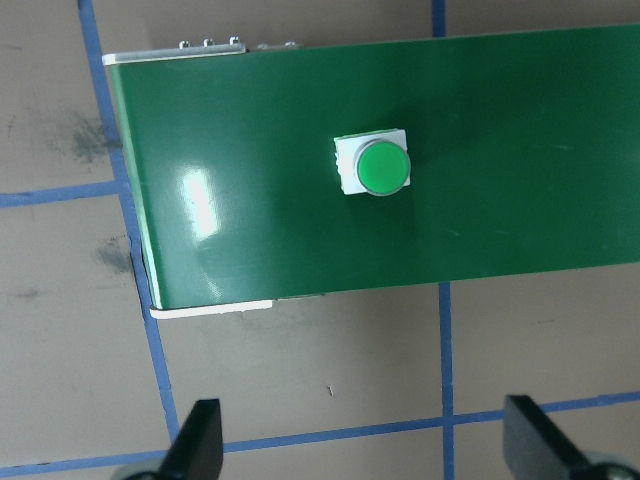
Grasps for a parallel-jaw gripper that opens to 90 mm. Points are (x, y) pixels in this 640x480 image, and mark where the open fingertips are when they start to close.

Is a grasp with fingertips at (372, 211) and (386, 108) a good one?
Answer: Yes

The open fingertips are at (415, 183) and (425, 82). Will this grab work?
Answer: No

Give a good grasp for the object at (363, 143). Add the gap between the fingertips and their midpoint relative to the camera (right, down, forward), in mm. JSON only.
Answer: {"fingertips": [[370, 209], [375, 110]], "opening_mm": 58, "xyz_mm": [28, -45, 274]}

